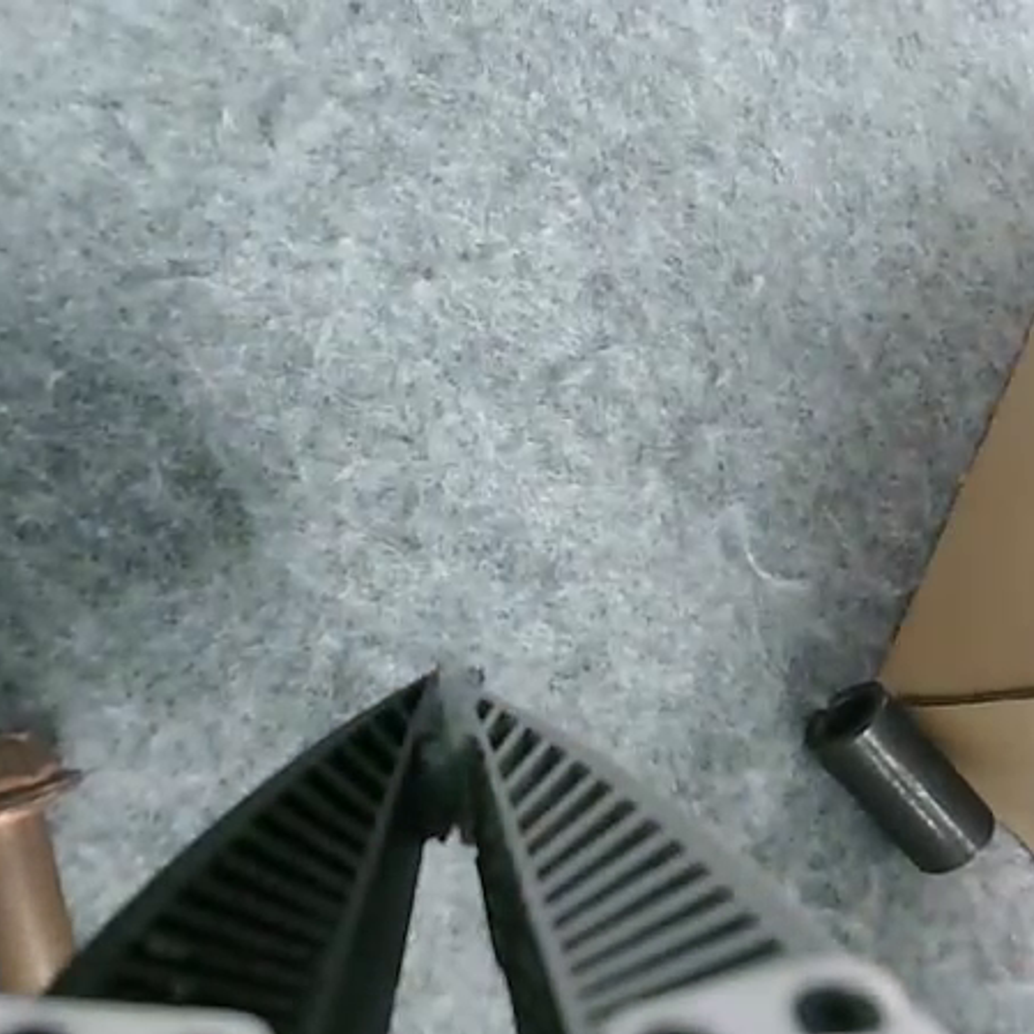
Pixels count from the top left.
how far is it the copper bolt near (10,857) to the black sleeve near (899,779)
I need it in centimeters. 14 cm
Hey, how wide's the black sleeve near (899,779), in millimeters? 17 mm
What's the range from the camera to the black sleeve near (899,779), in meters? 0.19 m
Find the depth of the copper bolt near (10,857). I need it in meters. 0.13 m
